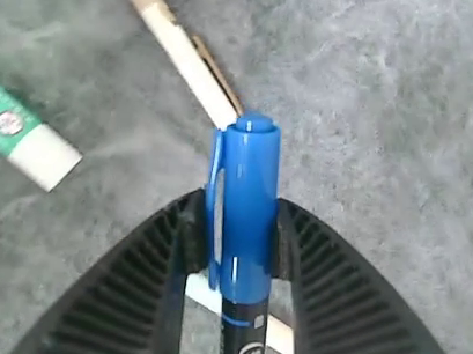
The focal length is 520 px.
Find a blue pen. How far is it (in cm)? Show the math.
Position in the image: (246, 149)
Edges: (210, 257), (271, 260)
Span in pixels = √((271 - 210)² + (260 - 257)²) = 61 px
Actual span ≈ 1.5 cm
Depth = focal length × actual span / span in pixels = 520 × 1.5 / 61 = 12.8 cm
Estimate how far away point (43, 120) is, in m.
0.23
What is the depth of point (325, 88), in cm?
22.8
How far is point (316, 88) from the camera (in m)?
0.23
